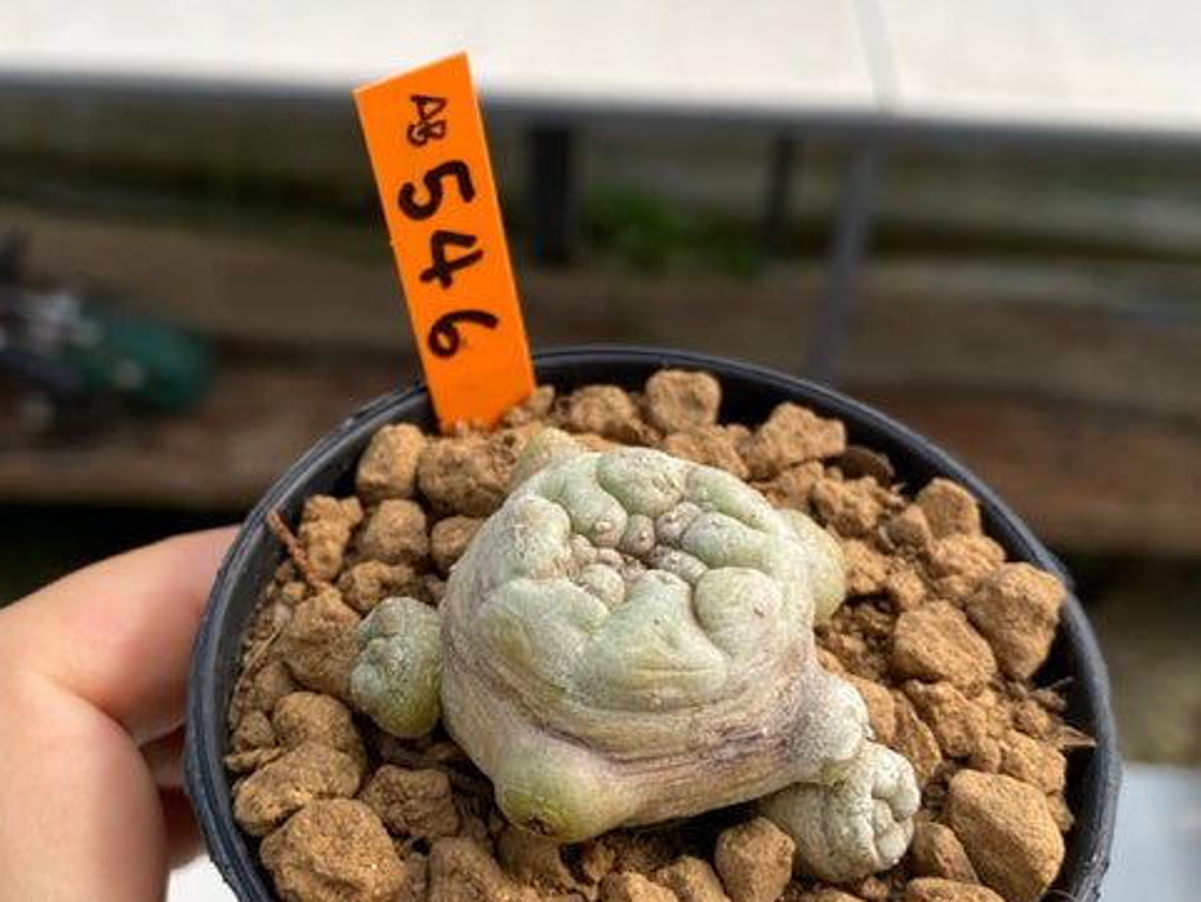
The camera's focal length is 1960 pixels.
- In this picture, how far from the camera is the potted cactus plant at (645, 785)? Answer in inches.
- 6.5 inches
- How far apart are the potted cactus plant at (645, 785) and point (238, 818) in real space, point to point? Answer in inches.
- 1.5 inches
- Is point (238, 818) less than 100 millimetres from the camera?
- nope
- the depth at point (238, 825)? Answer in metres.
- 0.178 metres
